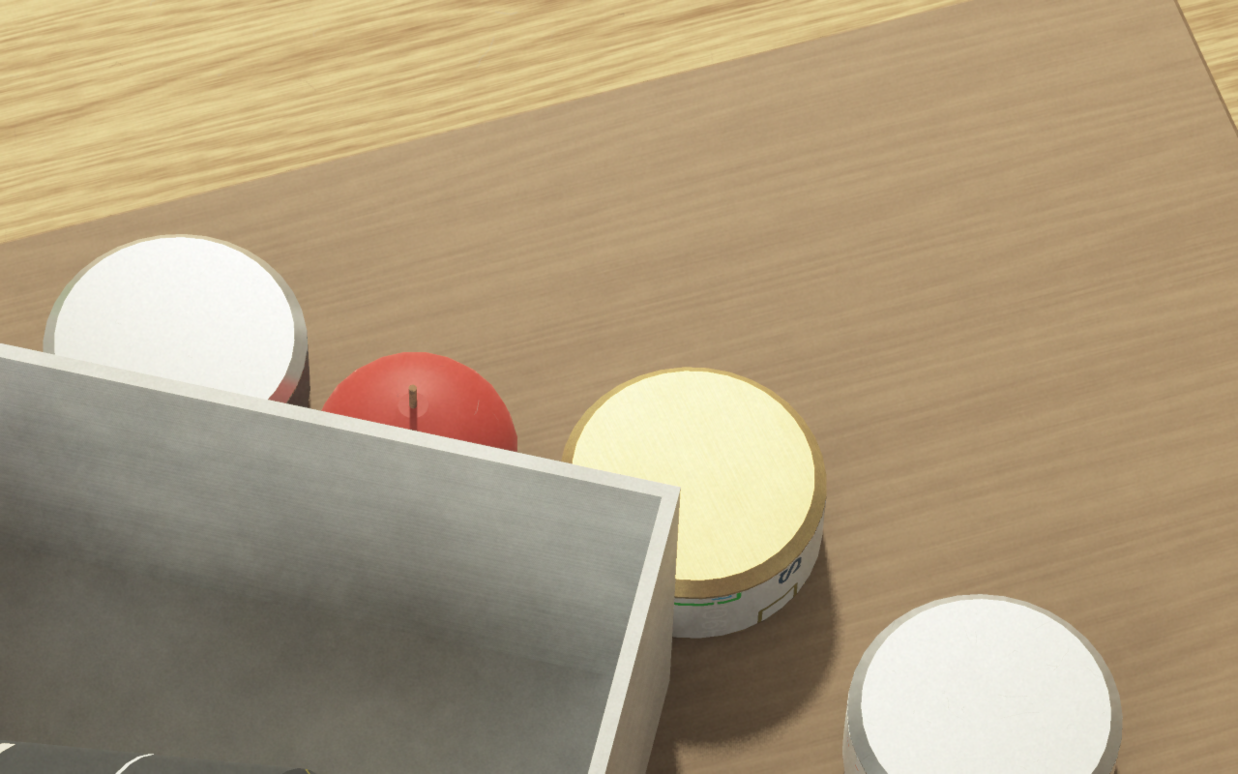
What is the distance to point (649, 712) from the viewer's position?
4.912 feet

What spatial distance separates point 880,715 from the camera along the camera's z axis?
1.501 meters

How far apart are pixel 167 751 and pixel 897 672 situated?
9.01 inches

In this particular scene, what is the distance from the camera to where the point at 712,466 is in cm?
154.7

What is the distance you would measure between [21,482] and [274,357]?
0.094 meters

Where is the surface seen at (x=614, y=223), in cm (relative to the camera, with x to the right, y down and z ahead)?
(-0.1, -5.5, 163.7)

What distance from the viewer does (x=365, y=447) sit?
145.8cm

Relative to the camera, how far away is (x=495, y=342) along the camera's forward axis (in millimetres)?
1611

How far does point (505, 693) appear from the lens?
5.049 feet

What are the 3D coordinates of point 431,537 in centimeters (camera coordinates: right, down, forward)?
(-5.7, 4.6, 149.5)

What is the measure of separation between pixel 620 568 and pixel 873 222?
209 millimetres

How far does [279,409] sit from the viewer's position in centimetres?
145.6

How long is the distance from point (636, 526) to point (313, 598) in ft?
0.443

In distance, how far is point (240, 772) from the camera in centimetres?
134.3

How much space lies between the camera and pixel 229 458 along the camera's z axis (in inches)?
58.37

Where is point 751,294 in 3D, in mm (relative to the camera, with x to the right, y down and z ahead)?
(44, -31, 1623)

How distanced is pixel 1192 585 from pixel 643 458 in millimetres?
182

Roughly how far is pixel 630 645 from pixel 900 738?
0.121 m
